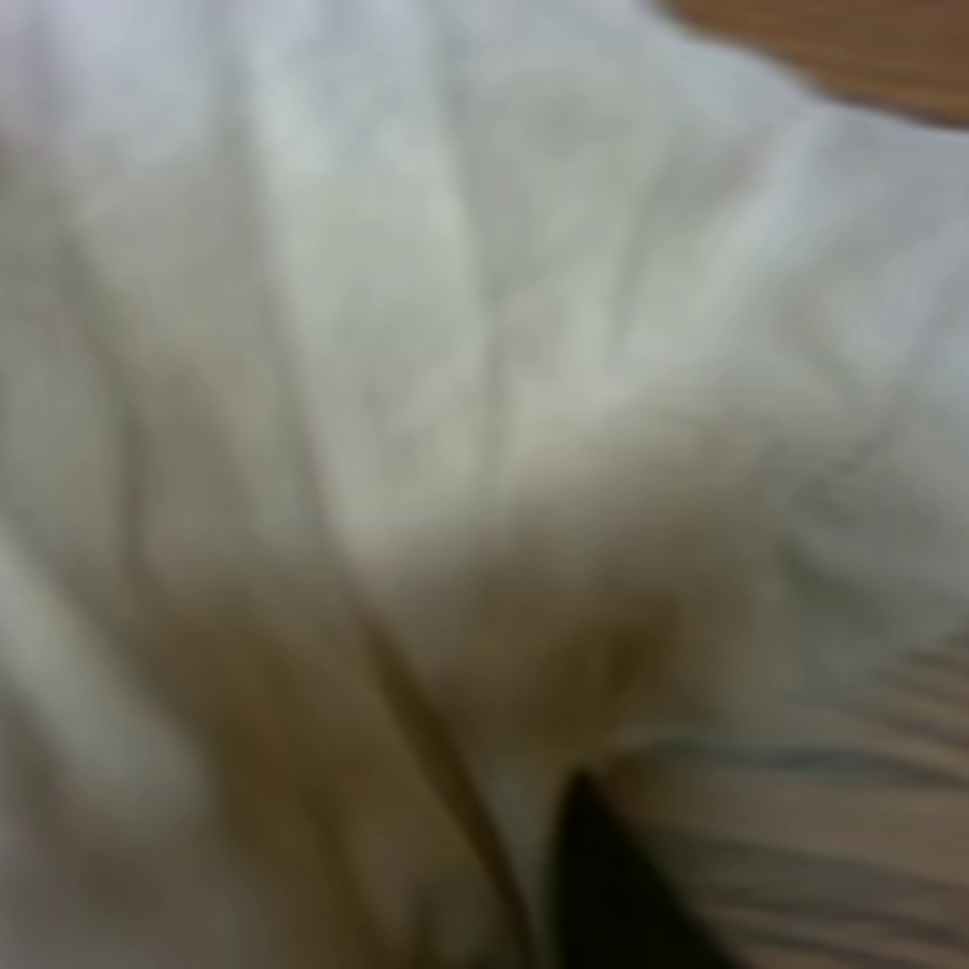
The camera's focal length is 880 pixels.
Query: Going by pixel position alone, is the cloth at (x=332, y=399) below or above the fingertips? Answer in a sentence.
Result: In the picture, the cloth at (x=332, y=399) is above the fingertips.
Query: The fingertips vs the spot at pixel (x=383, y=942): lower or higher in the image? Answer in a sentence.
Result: The fingertips are higher in the image.
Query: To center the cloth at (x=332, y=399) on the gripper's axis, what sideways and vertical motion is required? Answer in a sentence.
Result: Move the gripper 2.1cm left and 2.7cm up.
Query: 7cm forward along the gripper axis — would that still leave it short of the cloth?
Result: no
